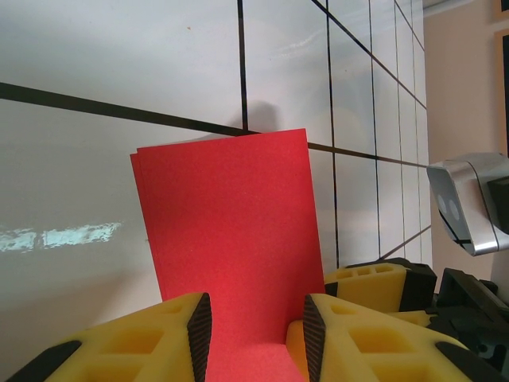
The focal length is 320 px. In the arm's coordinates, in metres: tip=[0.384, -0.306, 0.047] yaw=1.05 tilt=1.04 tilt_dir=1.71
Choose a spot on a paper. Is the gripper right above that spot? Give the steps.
Paper: at (231, 224)
Going straight down, the gripper lands at: (178, 291)
Gap right in the picture ≈ 0.022 m
Gap up in the picture ≈ 0.024 m
Picture right, in the arm's axes = (cos(yaw), sin(yaw)) = (cos(1.05), sin(1.05)) = (0.498, 0.867)
Picture up, in the arm's axes = (-sin(yaw), cos(yaw)) = (-0.867, 0.498)
Move = gap right × picture right + gap up × picture up = 0.022 × (0.498, 0.867) + 0.024 × (-0.867, 0.498) = (-0.010, 0.031) m
Goal = tip + move = (0.384, -0.306) + (-0.010, 0.031) = (0.374, -0.275) m
Distance to move = √((-0.010)² + 0.031²) = 0.033 m
Lined up (within 0.02 m)? 0.033 ≥ 0.02, so no
